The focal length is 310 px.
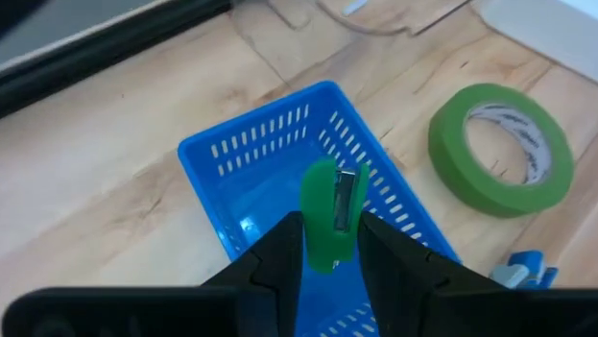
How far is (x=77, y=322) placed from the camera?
3.6cm

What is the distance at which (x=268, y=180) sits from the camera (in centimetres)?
23.4

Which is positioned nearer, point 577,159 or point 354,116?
point 354,116

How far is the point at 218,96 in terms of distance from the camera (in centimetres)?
25.8

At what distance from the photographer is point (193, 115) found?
0.814ft

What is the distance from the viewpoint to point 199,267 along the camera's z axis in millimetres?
209

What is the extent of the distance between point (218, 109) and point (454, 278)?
226 mm

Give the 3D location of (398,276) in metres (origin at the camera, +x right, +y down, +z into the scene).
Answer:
(0.023, 0.025, 0.071)

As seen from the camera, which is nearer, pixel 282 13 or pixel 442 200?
pixel 442 200

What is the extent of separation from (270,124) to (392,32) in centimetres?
19.2

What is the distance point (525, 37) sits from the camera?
1.088 ft

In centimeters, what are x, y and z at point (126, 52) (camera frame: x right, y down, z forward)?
(-14.1, -9.5, 25.5)

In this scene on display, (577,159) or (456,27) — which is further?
(456,27)

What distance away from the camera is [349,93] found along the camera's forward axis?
11.00 inches

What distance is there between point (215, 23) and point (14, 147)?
7.16 inches

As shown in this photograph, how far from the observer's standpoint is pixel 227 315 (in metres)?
0.036

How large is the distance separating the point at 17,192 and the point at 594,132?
500 mm

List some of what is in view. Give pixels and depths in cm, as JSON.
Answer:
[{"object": "blue basket", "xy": [281, 177], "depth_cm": 23.7}, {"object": "small green stapler", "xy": [329, 215], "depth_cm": 9.9}]
